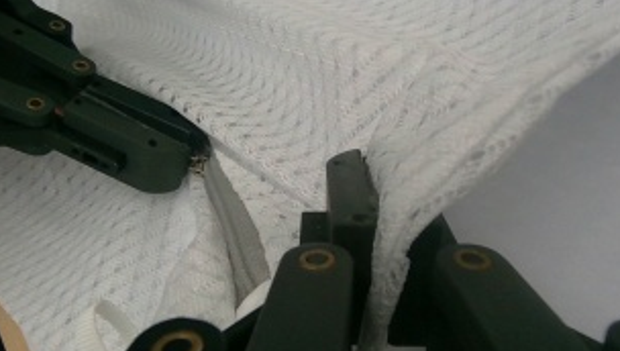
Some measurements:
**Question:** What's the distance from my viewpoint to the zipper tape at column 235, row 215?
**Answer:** roughly 13.8cm

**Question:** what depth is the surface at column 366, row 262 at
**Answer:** roughly 8.0cm

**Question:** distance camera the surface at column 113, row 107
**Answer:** roughly 14.0cm

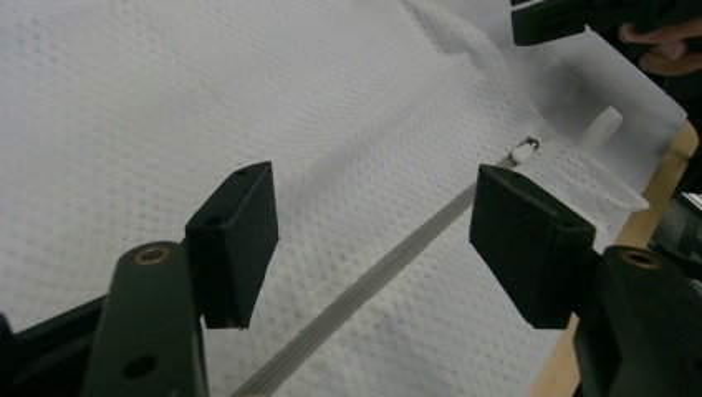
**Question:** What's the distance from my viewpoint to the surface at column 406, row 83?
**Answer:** roughly 24.7cm

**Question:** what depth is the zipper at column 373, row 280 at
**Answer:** roughly 17.9cm

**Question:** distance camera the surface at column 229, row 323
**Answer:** roughly 8.1cm

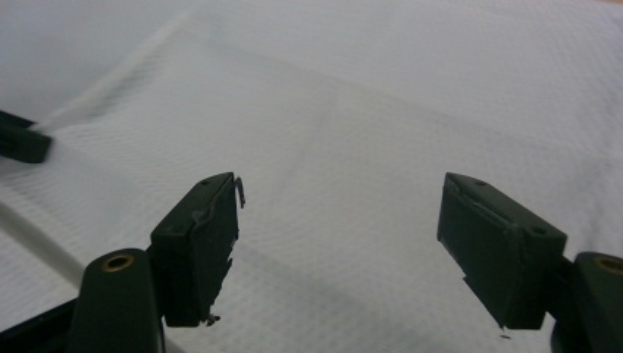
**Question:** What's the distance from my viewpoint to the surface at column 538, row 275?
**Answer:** roughly 6.8cm

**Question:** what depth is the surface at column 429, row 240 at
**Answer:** roughly 19.2cm

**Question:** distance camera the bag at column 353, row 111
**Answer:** roughly 24.6cm

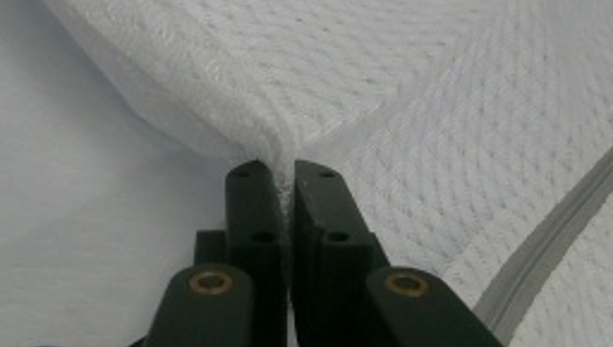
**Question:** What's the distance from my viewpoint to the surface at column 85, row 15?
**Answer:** roughly 10.1cm

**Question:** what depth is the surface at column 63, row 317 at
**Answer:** roughly 9.3cm

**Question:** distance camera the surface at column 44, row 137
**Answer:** roughly 10.4cm

